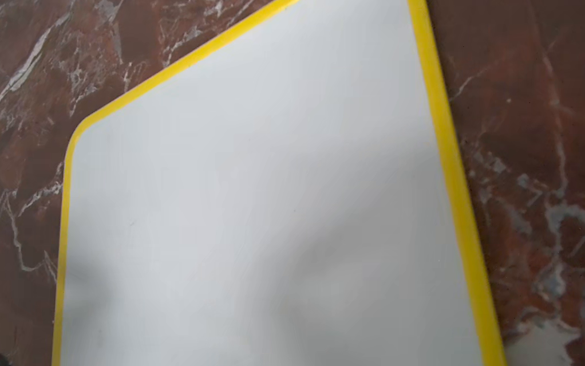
the spot at pixel [433, 118] depth estimate: 5 inches
the spot at pixel [380, 50] depth estimate: 5 inches
the spot at pixel [444, 12] depth estimate: 5 inches
the spot at pixel [170, 200] depth estimate: 7 inches
the spot at pixel [366, 106] depth estimate: 5 inches
the spot at pixel [46, 110] depth estimate: 11 inches
